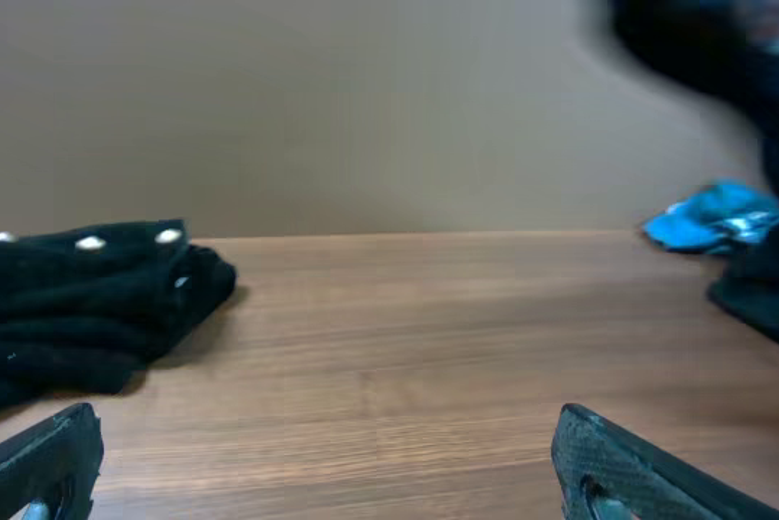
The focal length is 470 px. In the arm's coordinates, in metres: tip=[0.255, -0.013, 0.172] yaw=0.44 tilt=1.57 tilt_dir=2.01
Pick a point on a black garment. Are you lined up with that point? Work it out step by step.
Black garment: pixel (7, 319)
Where the gripper would land if lowered vertically: below the picture
Error right in the picture ≈ -0.236 m
Error up in the picture ≈ 0.219 m
Picture right, in the arm's axes = (cos(yaw), sin(yaw)) = (cos(0.44), sin(0.44)) = (0.905, 0.426)
Picture up, in the arm's axes = (-sin(yaw), cos(yaw)) = (-0.426, 0.905)
Move = error right · picture right + error up · picture up = -0.236 · (0.905, 0.426) + 0.219 · (-0.426, 0.905) = (-0.307, 0.098) m
Target = tip + move = (0.255, -0.013) + (-0.307, 0.098) = (-0.052, 0.085) m
Length of the move = √((-0.307)² + 0.098²) = 0.322 m
Lined up (within 0.02 m)? 0.322 ≥ 0.02, so no
